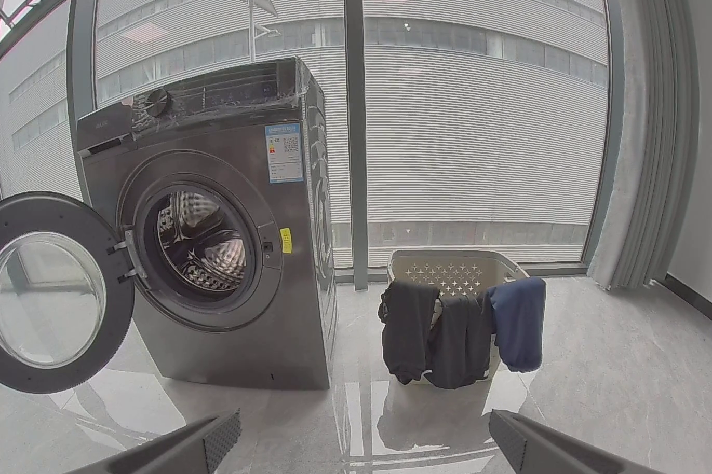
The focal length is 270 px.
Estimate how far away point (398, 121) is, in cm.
114.0
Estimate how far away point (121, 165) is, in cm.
46.6
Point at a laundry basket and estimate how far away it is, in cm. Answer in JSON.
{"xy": [466, 273], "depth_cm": 86.9}
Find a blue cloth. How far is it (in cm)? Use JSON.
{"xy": [518, 303], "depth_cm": 59.7}
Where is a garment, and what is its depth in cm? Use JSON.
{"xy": [407, 303], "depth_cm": 62.1}
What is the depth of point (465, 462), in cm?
55.3
